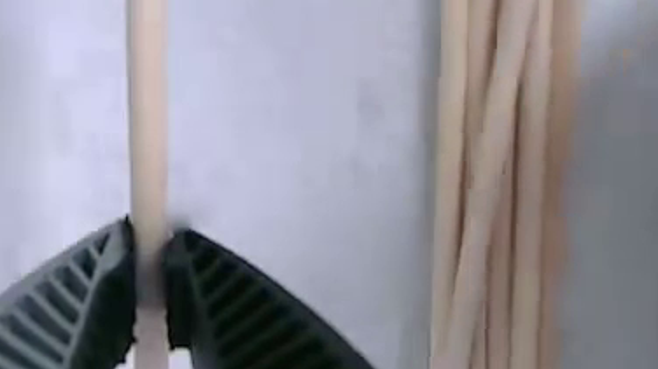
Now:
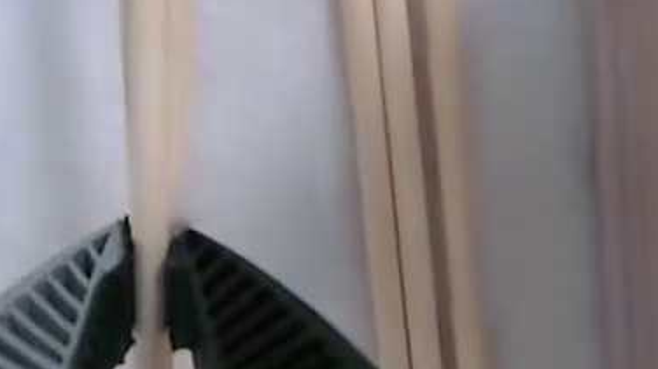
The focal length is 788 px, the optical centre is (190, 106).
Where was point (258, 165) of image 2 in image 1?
[409, 178]
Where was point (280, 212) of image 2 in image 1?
[426, 219]
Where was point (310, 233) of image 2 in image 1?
[450, 239]
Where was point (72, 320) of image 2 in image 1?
on the gripper
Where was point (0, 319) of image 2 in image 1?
on the gripper
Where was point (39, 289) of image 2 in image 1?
on the gripper
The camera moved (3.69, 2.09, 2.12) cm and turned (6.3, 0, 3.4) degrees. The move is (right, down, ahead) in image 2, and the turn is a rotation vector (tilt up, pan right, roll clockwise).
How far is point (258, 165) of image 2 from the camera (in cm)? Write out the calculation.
In image 1: (409, 178)
Lens distortion: small
With the camera's turn undone = (409, 178) rotated by (-6.3, 0, -3.4) degrees = (419, 253)
Disparity in x = 419 - 258 = 161 px
Pixels from centre = 419 - 190 = 229 px
Depth = (focal length * move right - pixels from centre * move ahead) / disparity = (788 * 3.69 - 229 * 2.12) / 161 = (2907.72 - 485.48) / 161 = 2422.24 / 161 = 15.0 cm
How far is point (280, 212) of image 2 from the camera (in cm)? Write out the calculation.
In image 1: (426, 219)
Lens distortion: small
With the camera's turn undone = (426, 219) rotated by (-6.3, 0, -3.4) degrees = (440, 294)
Disparity in x = 440 - 280 = 160 px
Pixels from centre = 440 - 190 = 250 px
Depth = (focal length * move right - pixels from centre * move ahead) / disparity = (788 * 3.69 - 250 * 2.12) / 160 = (2907.72 - 530) / 160 = 2377.72 / 160 = 14.9 cm
